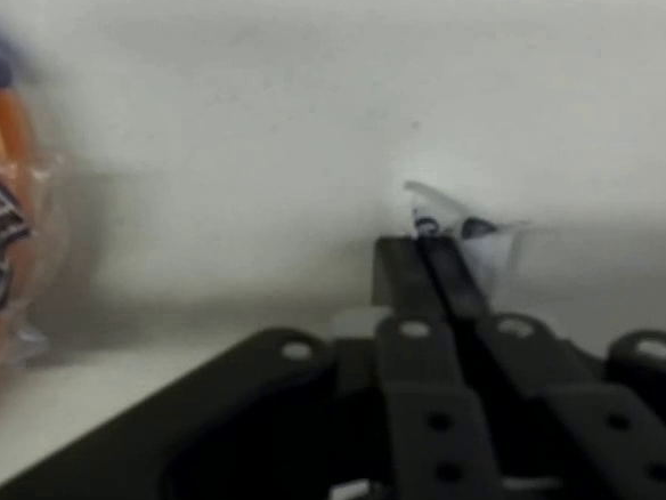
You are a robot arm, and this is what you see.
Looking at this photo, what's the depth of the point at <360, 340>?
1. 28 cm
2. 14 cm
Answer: 2
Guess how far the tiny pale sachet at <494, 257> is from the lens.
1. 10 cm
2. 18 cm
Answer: 2
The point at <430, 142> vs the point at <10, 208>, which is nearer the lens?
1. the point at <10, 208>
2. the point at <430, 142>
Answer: 1
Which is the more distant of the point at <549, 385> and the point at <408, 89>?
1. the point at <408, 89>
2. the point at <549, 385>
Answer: 1
